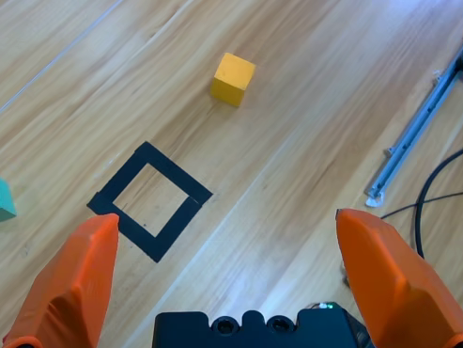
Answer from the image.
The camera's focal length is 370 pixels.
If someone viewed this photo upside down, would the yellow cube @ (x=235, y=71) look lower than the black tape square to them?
Yes
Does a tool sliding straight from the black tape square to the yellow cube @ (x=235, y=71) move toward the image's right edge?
Yes
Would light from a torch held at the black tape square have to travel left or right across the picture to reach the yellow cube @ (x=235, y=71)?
Right
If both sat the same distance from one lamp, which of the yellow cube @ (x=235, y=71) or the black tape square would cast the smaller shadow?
The yellow cube
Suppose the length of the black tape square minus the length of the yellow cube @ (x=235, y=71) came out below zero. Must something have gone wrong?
Yes
